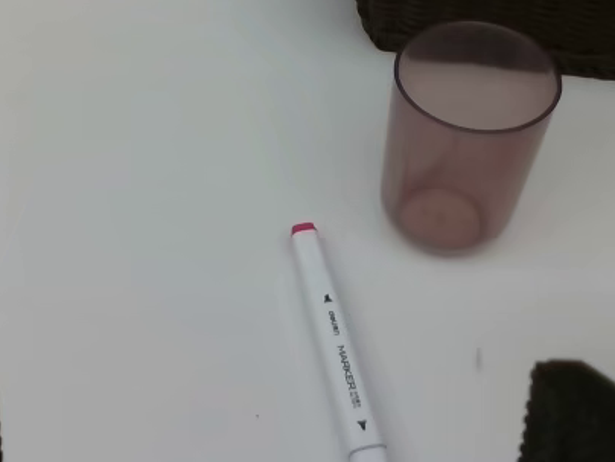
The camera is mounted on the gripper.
The true width of the cup is 0.059m.
The cup is at a depth of 0.339m.
A ruler laid along the cup would read about 0.101m.
